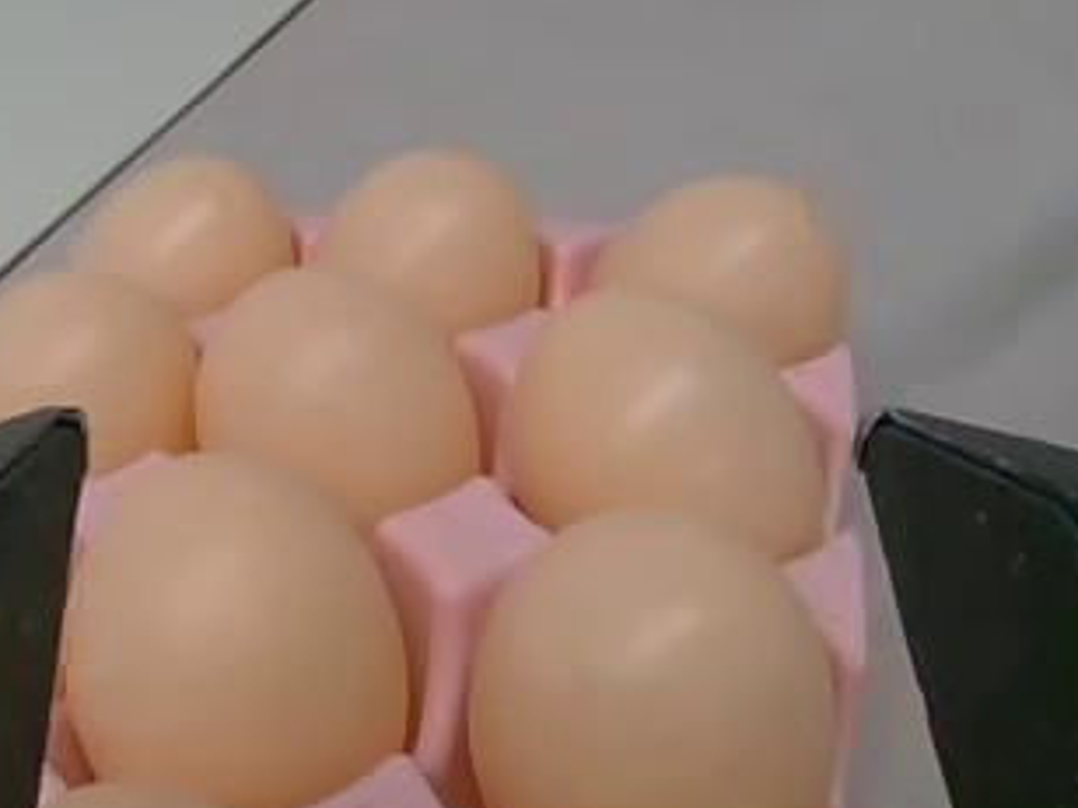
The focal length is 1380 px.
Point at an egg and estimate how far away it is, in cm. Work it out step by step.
Position in the image: (327, 383)
Opposite edges: (219, 333), (476, 461)
Apparent size = sqrt((476 - 219)^2 + (461 - 333)^2) = 287 px
True size: about 3.8 cm
Depth = focal length * true size / apparent size = 1380 * 3.8 / 287 = 18.3 cm
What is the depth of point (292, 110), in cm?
35.3
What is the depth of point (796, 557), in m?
0.17
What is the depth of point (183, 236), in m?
0.23
